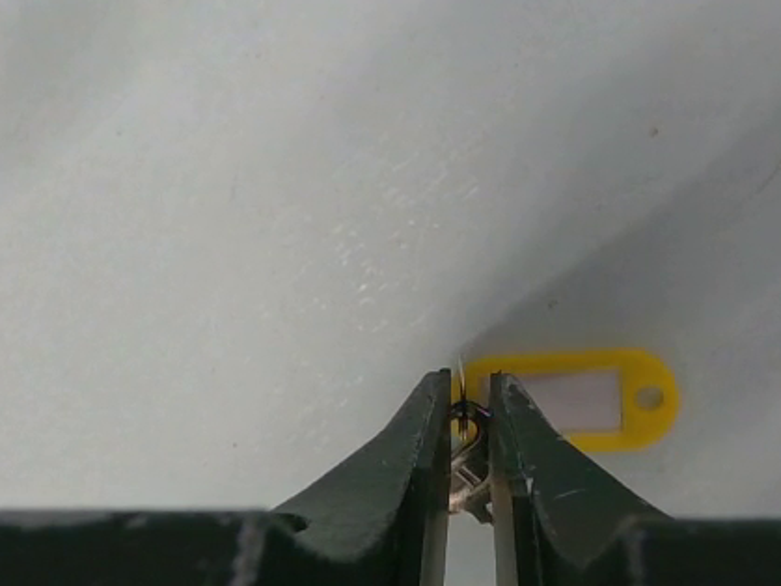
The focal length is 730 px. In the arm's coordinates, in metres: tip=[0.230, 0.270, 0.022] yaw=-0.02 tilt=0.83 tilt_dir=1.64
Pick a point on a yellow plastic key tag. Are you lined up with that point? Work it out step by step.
Yellow plastic key tag: pixel (612, 400)
Spot straight below the gripper: (472, 383)
Offset right in the image ≈ 0.030 m
Offset up in the image ≈ -0.003 m
Image right, in the arm's axes = (cos(yaw), sin(yaw)) = (cos(-0.02), sin(-0.02)) = (1.000, -0.020)
Image up, in the arm's axes = (-sin(yaw), cos(yaw)) = (0.020, 1.000)
Move = offset right × image right + offset up × image up = 0.030 × (1.000, -0.020) + (-0.003) × (0.020, 1.000) = (0.030, -0.004) m
New position = tip + move = (0.230, 0.270) + (0.030, -0.004) = (0.260, 0.266) m
Length of the move = √(0.030² + (-0.004)²) = 0.030 m
Lined up (within 0.02 m)? 0.030 ≥ 0.02, so no
